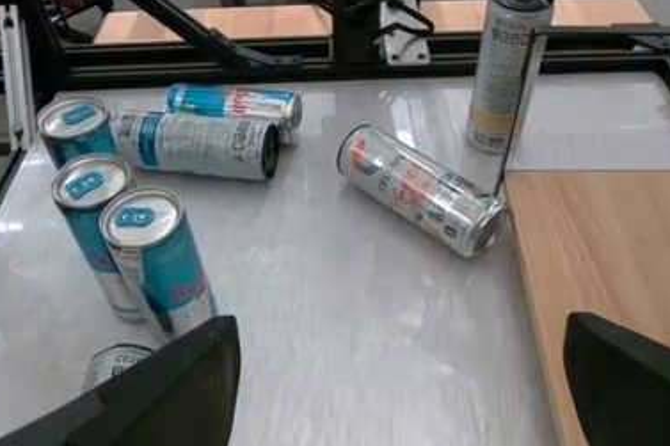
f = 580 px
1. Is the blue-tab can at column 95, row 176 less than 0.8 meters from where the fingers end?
yes
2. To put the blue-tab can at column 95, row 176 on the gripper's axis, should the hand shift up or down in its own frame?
down
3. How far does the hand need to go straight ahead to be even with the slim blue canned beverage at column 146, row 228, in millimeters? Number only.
244
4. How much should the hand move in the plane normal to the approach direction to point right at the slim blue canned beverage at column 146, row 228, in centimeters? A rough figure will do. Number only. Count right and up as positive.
(-14, -6)
